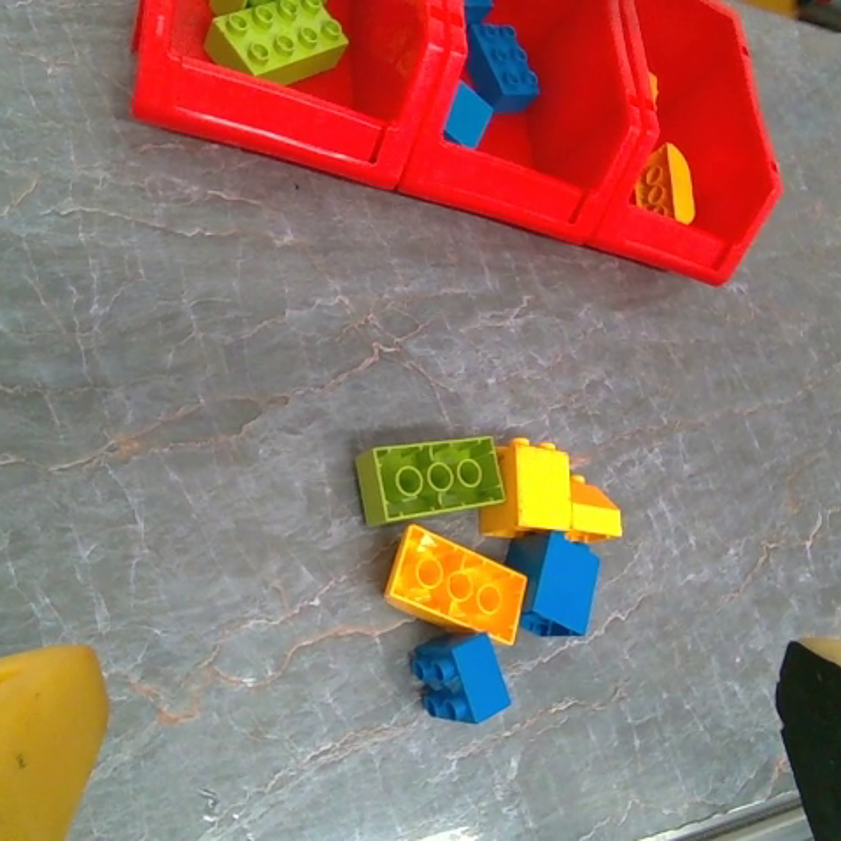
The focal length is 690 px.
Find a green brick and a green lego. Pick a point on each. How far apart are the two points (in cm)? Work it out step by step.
Green brick: at (433, 477), depth ≈ 31.6 cm
Green lego: at (282, 42), depth ≈ 32.8 cm
Offset in the image plane ≈ 21.9 cm
Depth offset = 32.8 - 31.6 = 1.2 cm
Distance = sqrt(offset in the image plane^2 + depth offset^2) = sqrt(21.9^2 + 1.2^2) = 21.9 cm
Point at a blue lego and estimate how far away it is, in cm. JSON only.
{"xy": [500, 70], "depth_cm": 40.2}
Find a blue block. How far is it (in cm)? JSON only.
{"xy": [458, 670], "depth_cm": 27.6}
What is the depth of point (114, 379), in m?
0.269
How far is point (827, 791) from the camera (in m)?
0.081
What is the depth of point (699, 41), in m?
0.455
